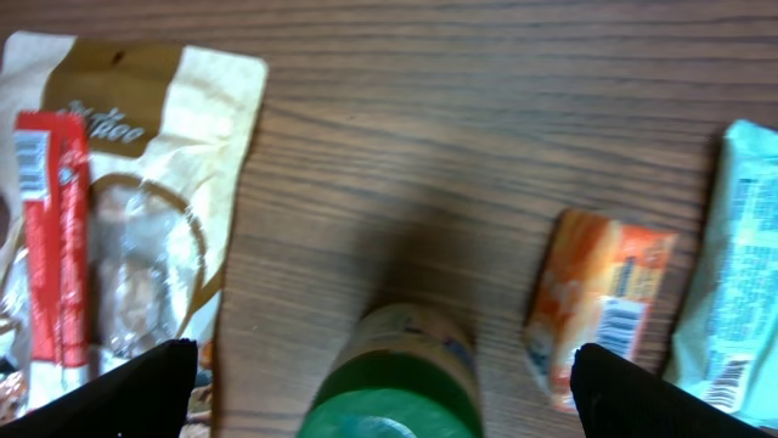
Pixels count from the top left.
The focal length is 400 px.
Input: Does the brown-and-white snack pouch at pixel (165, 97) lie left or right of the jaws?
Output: Left.
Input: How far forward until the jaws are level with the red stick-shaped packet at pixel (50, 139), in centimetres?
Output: 11.3 centimetres.
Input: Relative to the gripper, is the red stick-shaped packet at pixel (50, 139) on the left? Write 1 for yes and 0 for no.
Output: 1
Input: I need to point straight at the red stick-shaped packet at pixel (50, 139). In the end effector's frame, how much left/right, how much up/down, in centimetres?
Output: Left 16.2 centimetres, then up 2.7 centimetres.
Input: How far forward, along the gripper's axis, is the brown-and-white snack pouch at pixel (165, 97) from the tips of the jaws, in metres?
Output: 0.128 metres.
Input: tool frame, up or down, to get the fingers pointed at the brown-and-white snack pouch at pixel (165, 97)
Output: Up.
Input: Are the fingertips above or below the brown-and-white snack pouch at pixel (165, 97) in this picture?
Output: Below.
